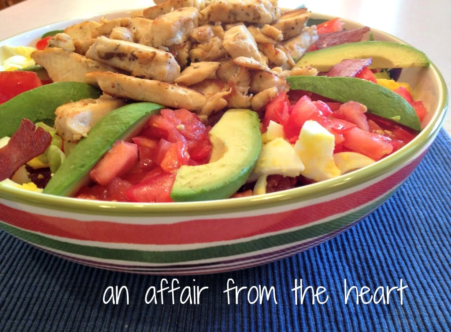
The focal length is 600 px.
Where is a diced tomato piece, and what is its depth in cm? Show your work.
Pixel: (153, 188)
Edge pixels: (127, 198), (175, 179)
Span in pixels = sqrt((175 - 127)^2 + (198 - 179)^2) = 52 px
Real span ≈ 2.7 cm
Distance from the camera = focal length * real span / span in pixels = 600 * 2.7 / 52 = 31.2 cm
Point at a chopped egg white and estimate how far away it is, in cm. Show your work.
Pixel: (316, 152)
Edge pixels: (308, 120), (324, 179)
Span in pixels = sqrt((324 - 308)^2 + (179 - 120)^2) = 61 px
Real span ≈ 3.4 cm
Distance from the camera = focal length * real span / span in pixels = 600 * 3.4 / 61 = 33.4 cm
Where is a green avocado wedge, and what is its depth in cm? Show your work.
Pixel: (361, 95)
Edge pixels: (287, 77), (419, 118)
Span in pixels = sqrt((419 - 287)^2 + (118 - 77)^2) = 138 px
Real span ≈ 8.7 cm
Distance from the camera = focal length * real span / span in pixels = 600 * 8.7 / 138 = 37.8 cm
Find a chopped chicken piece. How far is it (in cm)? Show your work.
Pixel: (148, 90)
Edge pixels: (87, 77), (205, 102)
Span in pixels = sqrt((205 - 87)^2 + (102 - 77)^2) = 121 px
Real span ≈ 7.5 cm
Distance from the camera = focal length * real span / span in pixels = 600 * 7.5 / 121 = 37.2 cm
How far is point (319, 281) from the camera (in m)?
0.340
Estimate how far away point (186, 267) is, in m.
0.315
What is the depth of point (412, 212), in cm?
38.5
